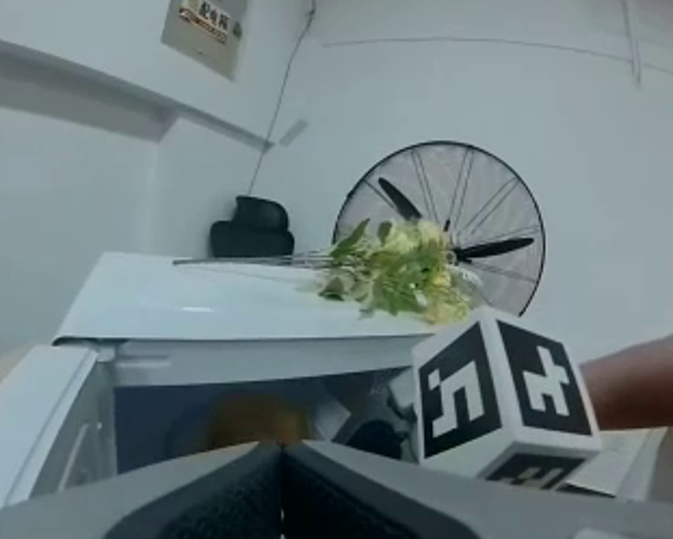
Euclidean distance pixel x=85, y=9 to pixel x=55, y=211 (m) ... 0.684
pixel x=433, y=198 z distance from camera (m) ... 1.143
camera-nearest of pixel x=576, y=345 and pixel x=477, y=369 ... pixel x=477, y=369
real distance pixel x=55, y=208 to pixel x=433, y=198 (m) ... 1.334
depth to pixel x=55, y=211 (m) ... 0.878
viewer distance to pixel x=85, y=9 (m) ... 0.677
pixel x=284, y=178 depth from viewpoint (m) ... 1.861
pixel x=55, y=208 depth value (m) ... 0.877
